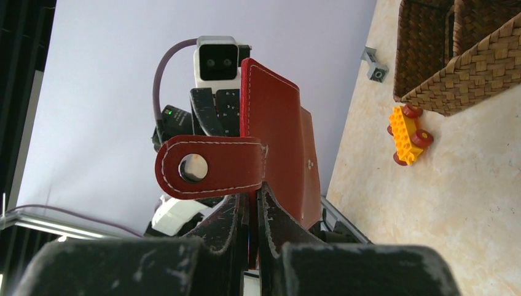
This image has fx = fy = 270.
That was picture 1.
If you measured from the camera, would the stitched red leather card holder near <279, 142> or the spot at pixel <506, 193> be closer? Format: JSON {"result": "stitched red leather card holder near <279, 142>"}
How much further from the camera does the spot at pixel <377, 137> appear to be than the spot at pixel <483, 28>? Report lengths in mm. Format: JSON {"result_mm": 278}
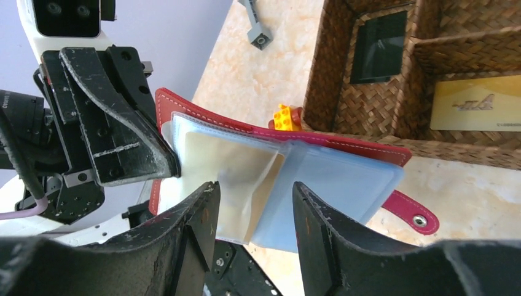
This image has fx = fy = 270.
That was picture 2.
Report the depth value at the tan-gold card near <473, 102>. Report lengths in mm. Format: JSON {"result_mm": 269}
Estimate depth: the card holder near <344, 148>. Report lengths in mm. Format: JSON {"result_mm": 149}
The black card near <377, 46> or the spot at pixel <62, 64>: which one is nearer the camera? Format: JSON {"result": "spot at pixel <62, 64>"}
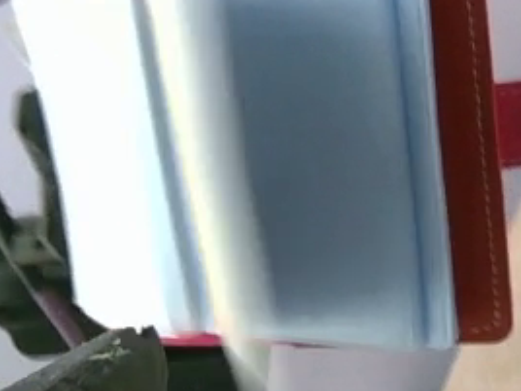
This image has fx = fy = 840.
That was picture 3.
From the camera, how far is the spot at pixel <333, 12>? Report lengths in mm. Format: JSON {"result_mm": 188}
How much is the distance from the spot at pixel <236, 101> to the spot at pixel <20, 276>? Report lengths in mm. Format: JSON {"result_mm": 220}
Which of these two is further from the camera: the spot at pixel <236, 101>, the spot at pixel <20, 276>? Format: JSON {"result": "spot at pixel <20, 276>"}
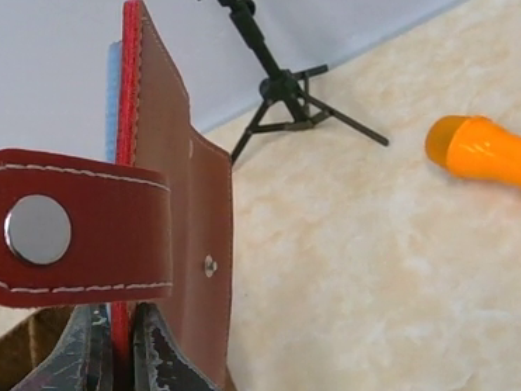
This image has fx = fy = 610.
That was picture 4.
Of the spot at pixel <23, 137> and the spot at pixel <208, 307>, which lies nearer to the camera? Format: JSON {"result": "spot at pixel <208, 307>"}
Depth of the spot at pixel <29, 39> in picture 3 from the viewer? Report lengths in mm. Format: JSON {"result_mm": 239}
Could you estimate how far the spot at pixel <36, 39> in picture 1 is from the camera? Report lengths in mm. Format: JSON {"result_mm": 1992}
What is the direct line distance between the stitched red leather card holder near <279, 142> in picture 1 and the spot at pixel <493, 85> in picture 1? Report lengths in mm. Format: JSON {"result_mm": 276}
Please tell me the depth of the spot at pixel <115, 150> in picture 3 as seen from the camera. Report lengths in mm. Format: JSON {"result_mm": 226}
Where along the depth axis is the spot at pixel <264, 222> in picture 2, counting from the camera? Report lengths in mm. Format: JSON {"result_mm": 175}
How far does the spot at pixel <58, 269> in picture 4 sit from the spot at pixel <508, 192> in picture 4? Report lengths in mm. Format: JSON {"result_mm": 465}
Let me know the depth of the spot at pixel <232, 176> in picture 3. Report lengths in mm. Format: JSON {"result_mm": 209}
